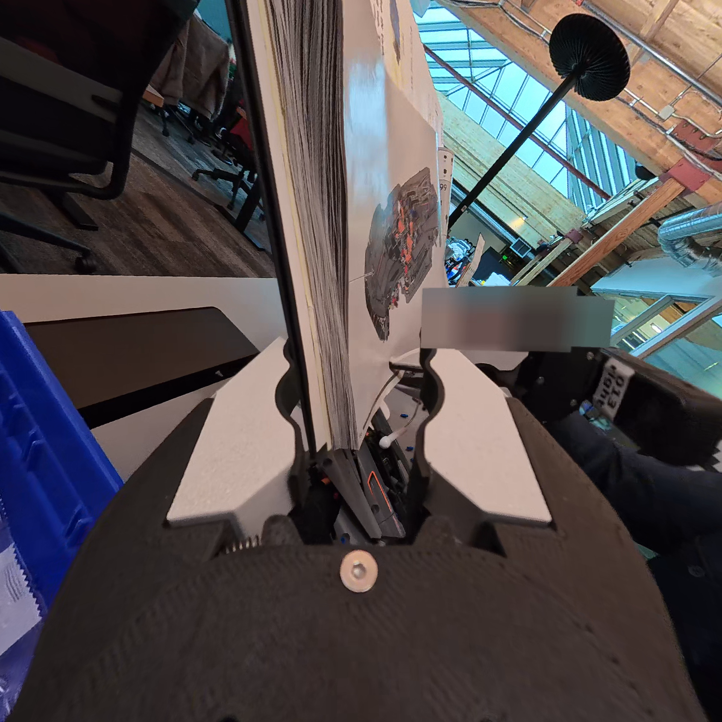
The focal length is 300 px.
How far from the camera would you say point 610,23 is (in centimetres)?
258.0

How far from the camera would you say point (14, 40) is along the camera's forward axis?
0.63 m

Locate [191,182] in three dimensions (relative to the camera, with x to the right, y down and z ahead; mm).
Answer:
(-1448, -1529, 2595)

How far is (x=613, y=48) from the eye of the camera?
1.21 m

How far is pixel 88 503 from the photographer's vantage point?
0.459 ft

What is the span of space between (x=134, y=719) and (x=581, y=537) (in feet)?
0.24

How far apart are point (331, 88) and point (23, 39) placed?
3.414 ft

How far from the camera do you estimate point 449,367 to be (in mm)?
104

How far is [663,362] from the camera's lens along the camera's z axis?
11.756 ft

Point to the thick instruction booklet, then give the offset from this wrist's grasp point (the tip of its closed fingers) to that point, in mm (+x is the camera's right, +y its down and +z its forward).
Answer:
(312, 195), offset (-19, -47, -36)

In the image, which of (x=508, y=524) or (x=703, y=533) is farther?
(x=703, y=533)

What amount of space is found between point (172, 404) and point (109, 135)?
1.05 meters

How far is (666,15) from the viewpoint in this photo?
8.360 feet

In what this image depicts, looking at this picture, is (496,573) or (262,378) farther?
(262,378)

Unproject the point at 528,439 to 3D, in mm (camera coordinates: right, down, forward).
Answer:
(43, 20, 77)

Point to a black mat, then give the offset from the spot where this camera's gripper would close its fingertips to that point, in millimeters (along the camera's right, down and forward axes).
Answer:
(137,343), offset (-231, -2, 161)

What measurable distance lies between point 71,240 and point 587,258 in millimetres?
4629

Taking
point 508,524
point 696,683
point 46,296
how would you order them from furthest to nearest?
point 696,683 → point 46,296 → point 508,524

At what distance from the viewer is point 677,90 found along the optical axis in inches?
120.48
